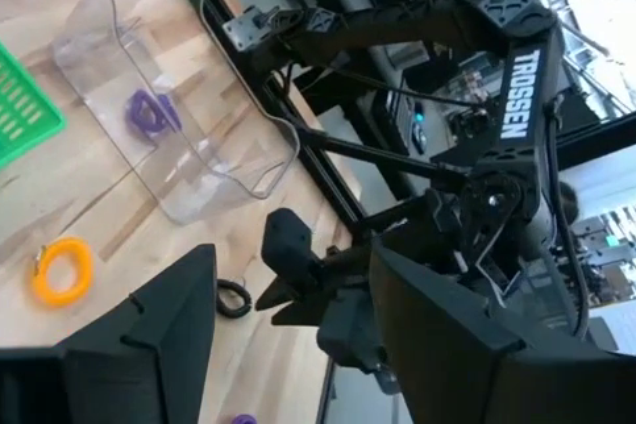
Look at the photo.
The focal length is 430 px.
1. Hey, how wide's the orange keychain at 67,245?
4.3 cm wide.
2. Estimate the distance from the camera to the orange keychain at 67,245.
That's 35.4 cm.
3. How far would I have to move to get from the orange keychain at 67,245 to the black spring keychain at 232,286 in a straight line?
My estimate is 19.4 cm.
